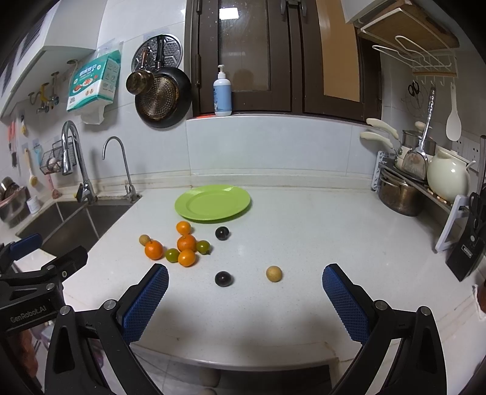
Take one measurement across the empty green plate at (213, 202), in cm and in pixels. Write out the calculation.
Actual span: about 21.7 cm
Edge pixels: (174, 203), (250, 203)
Span in the image = 250 - 174 = 76 px
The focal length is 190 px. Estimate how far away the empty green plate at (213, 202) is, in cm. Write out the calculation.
Depth = focal length * actual span / span in the image = 190 * 21.7 / 76 = 54.2 cm
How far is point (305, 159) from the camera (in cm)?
61.4
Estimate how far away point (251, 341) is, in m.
0.203
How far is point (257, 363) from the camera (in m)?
0.173
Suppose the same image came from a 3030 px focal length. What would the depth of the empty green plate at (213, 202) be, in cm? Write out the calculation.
Depth = focal length * actual span / span in the image = 3030 * 21.7 / 76 = 865.1 cm
